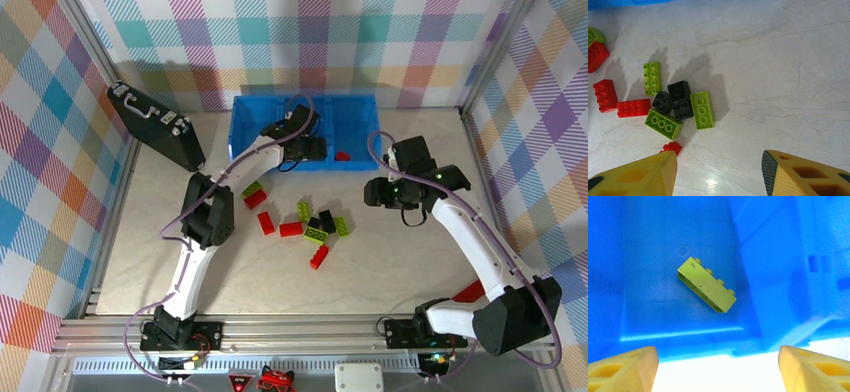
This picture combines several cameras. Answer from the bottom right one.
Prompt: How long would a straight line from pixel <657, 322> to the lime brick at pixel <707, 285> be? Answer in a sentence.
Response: distance from pixel <657, 322> to the lime brick at pixel <707, 285> is roughly 6.9 cm

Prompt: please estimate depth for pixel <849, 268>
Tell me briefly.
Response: The distance between the lens and pixel <849, 268> is 21.7 cm.

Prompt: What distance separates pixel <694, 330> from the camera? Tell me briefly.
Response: Along the camera's viewing axis, pixel <694, 330> is 18.1 cm out.

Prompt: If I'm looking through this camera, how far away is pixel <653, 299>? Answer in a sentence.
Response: In this image, the depth of pixel <653, 299> is roughly 17.4 cm.

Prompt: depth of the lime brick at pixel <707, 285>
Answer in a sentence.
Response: The camera depth at the lime brick at pixel <707, 285> is 15.8 cm.

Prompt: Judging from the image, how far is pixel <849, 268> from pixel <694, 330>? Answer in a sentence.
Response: Taking depth into account, pixel <849, 268> and pixel <694, 330> are 22.1 cm apart.

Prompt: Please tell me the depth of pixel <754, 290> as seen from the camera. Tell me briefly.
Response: In camera coordinates, pixel <754, 290> has a depth of 15.8 cm.

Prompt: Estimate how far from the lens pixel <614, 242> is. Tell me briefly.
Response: The z-distance from the camera to pixel <614, 242> is 15.4 cm.

